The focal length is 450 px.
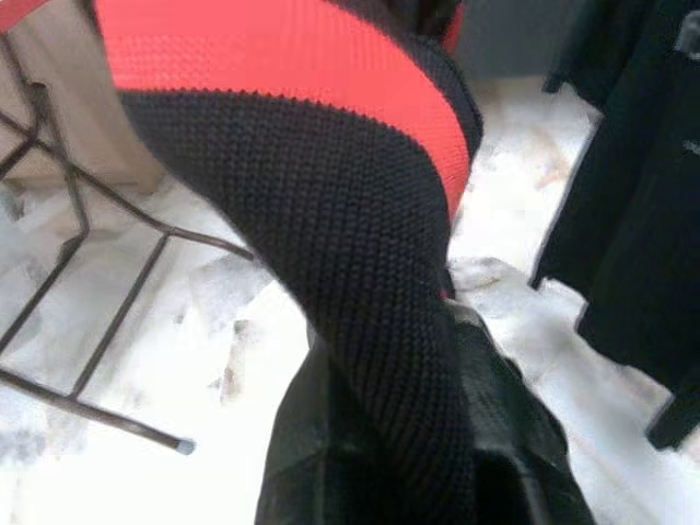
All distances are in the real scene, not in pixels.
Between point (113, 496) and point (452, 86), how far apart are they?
0.953 meters

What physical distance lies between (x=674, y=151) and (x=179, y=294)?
0.978 meters

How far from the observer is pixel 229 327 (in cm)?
98.1

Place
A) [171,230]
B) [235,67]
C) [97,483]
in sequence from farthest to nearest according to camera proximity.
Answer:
1. [171,230]
2. [97,483]
3. [235,67]

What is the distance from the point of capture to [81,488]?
0.807 m

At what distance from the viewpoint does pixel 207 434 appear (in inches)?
32.85

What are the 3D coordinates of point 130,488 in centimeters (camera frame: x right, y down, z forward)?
(-39.8, 40.2, 79.2)

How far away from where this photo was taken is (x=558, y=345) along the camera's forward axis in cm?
84.9

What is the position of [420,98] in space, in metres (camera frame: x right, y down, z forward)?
(0.009, -0.023, 0.062)

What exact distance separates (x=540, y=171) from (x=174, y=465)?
1.071 m

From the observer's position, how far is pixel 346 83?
0.056 m

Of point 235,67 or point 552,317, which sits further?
point 552,317

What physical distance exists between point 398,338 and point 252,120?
32 millimetres

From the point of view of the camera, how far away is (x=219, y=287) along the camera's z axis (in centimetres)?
106.2

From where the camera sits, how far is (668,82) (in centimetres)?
45.9

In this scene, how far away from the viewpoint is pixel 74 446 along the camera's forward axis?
33.70 inches

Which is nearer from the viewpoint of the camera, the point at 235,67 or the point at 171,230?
the point at 235,67

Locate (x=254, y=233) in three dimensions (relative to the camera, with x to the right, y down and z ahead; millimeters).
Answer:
(-12, -4, 56)

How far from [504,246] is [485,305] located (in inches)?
6.74

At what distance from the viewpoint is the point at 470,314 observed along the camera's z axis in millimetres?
77

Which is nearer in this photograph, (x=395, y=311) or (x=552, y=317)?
(x=395, y=311)

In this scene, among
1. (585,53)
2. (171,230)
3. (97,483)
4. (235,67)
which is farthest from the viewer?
(171,230)

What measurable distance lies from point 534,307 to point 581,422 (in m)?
0.234
